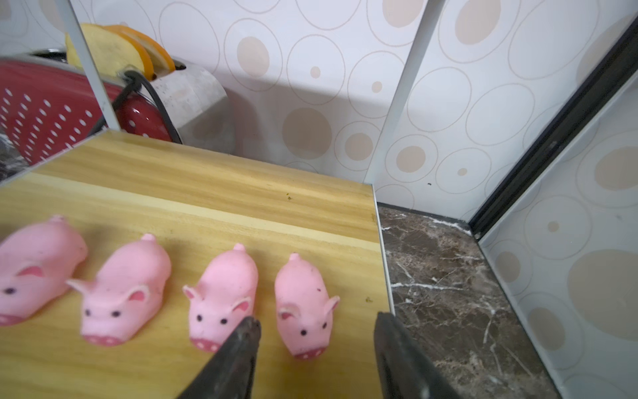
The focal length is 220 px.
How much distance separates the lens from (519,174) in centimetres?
42.9

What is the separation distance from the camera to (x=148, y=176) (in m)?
0.197

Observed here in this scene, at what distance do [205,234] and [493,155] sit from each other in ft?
1.721

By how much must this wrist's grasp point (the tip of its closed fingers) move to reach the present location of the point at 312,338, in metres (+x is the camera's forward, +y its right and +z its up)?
(0.015, -0.003, -0.014)

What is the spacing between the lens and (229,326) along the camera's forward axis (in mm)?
107

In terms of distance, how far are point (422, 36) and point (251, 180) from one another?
180 mm

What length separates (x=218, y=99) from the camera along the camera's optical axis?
0.359 metres

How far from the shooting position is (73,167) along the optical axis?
0.618 feet

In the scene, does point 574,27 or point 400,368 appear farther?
point 574,27

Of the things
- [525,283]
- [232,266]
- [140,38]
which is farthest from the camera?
[525,283]

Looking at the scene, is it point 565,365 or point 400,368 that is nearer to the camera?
point 400,368

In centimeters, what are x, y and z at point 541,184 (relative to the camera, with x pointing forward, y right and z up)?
(41.8, 42.0, 2.3)

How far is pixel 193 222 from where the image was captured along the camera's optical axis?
17.0cm

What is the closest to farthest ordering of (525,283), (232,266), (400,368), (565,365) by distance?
(400,368) → (232,266) → (565,365) → (525,283)

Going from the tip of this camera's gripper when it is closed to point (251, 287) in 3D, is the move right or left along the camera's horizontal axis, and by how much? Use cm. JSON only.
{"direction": "left", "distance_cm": 3.7}

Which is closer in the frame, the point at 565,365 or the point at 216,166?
the point at 216,166

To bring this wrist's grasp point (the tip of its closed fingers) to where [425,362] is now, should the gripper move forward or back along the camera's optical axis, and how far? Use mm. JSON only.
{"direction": "back", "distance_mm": 28}

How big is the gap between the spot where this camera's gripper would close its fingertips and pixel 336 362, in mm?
42

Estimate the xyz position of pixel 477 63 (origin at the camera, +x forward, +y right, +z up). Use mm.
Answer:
(358, 256, 202)

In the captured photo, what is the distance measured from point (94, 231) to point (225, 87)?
1.160 feet

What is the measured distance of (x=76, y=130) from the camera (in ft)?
0.857

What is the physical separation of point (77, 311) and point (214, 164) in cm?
14.1

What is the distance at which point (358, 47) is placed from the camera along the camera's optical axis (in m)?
0.365

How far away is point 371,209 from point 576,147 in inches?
16.56

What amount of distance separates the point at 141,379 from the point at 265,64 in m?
0.419

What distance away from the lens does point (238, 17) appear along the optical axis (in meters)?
0.359

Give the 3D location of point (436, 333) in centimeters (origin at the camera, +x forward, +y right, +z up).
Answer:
(30.8, 16.3, -17.5)
